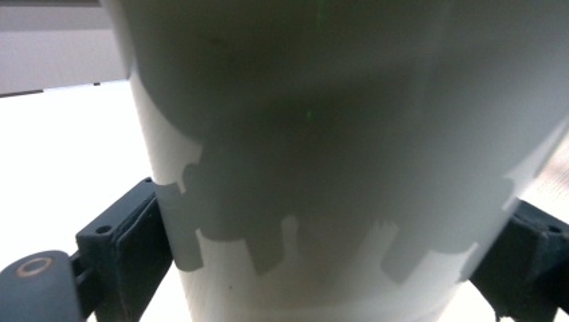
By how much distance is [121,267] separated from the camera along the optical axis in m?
0.062

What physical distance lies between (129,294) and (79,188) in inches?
6.91

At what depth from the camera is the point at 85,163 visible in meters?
0.229

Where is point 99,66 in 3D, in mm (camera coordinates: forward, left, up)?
(1402, 896, 461)

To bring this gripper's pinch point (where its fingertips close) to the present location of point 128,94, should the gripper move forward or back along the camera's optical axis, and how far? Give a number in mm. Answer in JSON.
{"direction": "forward", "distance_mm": 244}

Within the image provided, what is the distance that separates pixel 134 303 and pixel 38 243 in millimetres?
139

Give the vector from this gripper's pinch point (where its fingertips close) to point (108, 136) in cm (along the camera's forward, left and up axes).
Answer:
(15.3, 17.2, 3.1)

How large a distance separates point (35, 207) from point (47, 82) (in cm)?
150.7

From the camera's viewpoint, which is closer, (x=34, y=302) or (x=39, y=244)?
(x=34, y=302)

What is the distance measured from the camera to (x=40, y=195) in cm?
19.4

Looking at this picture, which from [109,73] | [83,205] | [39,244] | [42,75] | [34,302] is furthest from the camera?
[109,73]

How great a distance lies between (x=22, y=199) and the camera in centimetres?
19.0

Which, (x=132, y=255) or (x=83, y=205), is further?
(x=83, y=205)

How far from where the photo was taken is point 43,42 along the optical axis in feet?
4.053

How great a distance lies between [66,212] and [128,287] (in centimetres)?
15.6

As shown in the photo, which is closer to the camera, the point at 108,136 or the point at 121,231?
the point at 121,231

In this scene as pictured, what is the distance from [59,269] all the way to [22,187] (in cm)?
20.0

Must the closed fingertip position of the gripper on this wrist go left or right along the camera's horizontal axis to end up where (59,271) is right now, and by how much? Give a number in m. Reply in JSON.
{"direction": "left", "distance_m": 0.052}

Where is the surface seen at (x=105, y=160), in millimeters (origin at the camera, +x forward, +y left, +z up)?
(233, 144, 1)

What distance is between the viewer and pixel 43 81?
4.272 ft

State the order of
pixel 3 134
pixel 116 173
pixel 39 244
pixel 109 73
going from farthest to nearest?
pixel 109 73 > pixel 3 134 > pixel 116 173 > pixel 39 244

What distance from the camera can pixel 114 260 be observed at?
2.41 inches

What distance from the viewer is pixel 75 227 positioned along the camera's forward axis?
173 mm

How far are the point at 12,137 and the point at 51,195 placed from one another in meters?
0.109

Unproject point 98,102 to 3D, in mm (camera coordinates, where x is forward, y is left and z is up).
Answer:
(330, 212, 67)

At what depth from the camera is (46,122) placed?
282 mm

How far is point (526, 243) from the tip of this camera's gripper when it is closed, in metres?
0.067
